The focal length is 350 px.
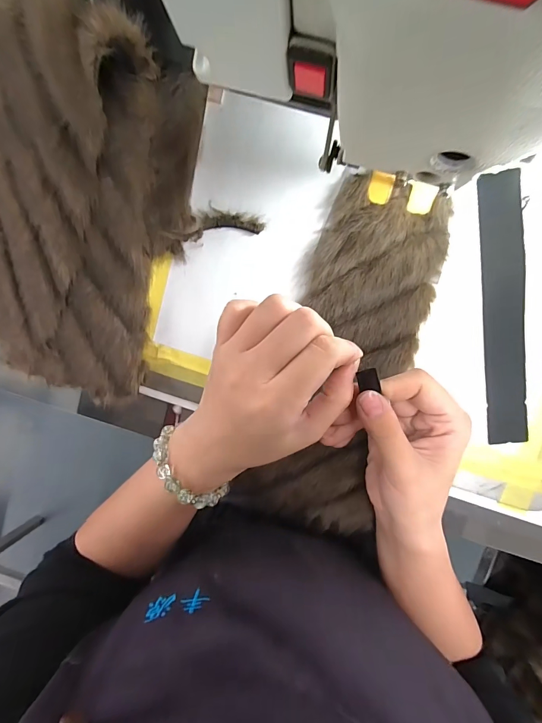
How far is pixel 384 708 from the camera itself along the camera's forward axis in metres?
0.184

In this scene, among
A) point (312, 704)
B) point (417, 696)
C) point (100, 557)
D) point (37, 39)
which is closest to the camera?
point (312, 704)

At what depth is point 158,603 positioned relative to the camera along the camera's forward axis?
212 millimetres

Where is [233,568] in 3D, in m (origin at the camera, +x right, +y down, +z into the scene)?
(-0.027, 0.148, 0.243)

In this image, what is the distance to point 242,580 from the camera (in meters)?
0.232

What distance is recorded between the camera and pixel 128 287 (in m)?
0.283

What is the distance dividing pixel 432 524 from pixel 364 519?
0.069 metres

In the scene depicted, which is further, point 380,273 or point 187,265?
point 187,265

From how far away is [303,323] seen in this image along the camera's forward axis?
169 mm

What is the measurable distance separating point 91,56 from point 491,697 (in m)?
0.513

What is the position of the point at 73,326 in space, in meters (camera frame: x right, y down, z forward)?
(-0.160, -0.028, 0.288)

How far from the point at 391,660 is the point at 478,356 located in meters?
0.222

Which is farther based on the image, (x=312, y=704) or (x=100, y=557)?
(x=100, y=557)

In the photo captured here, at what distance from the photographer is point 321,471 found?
272 millimetres

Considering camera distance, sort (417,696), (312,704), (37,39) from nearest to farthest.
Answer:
(312,704), (417,696), (37,39)

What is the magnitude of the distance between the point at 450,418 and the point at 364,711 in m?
0.166

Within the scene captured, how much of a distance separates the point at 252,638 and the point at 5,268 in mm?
315

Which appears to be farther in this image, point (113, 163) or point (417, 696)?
point (113, 163)

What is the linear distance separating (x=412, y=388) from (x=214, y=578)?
17.9cm

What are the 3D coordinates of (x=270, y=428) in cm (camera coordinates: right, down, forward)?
(0.0, 3.3, 17.0)

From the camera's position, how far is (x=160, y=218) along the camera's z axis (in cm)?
27.4

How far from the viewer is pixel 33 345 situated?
0.286 metres

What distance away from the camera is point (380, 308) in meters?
0.258
